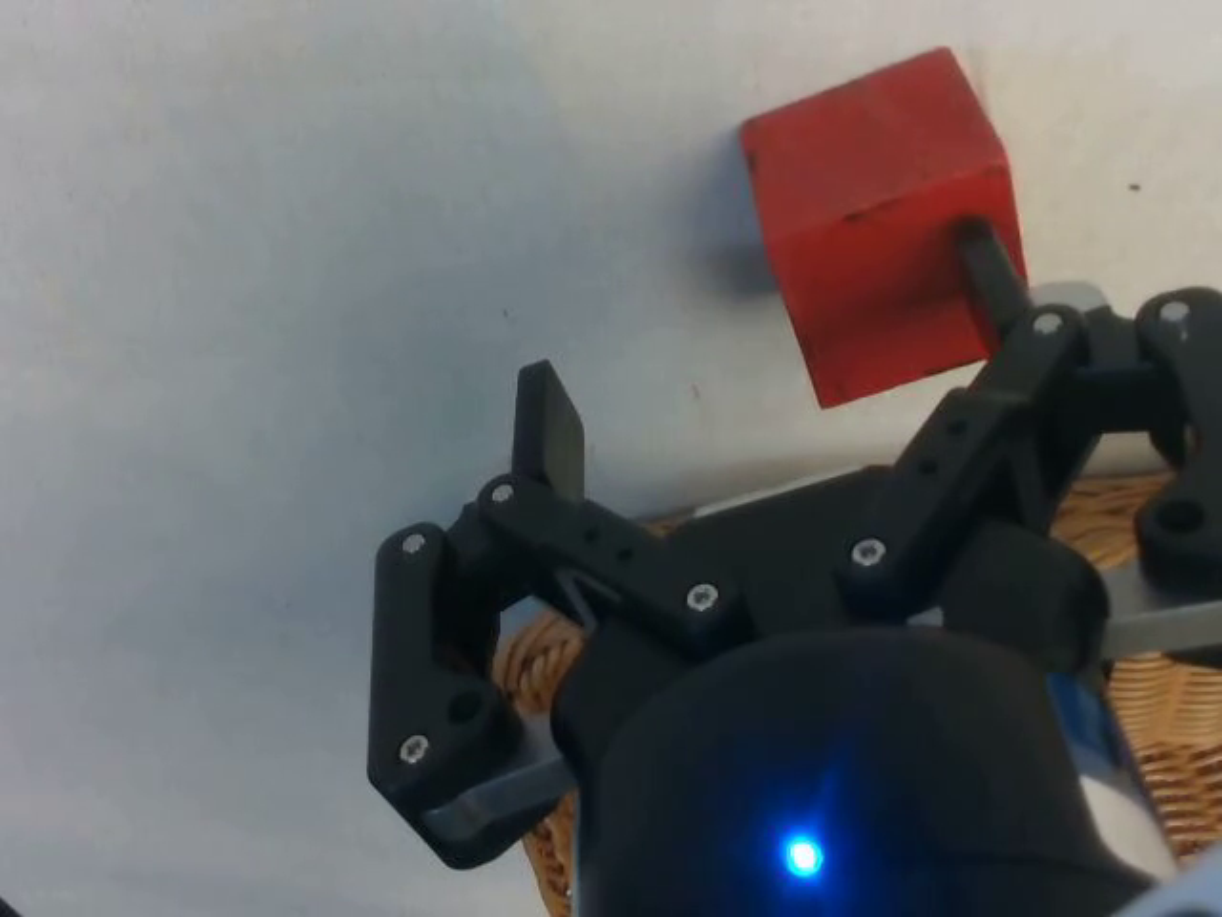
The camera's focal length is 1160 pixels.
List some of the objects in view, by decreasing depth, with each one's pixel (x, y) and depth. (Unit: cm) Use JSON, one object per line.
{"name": "brown wicker basket", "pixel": [1171, 713], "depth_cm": 41.8}
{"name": "red cube", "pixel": [863, 186], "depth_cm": 23.3}

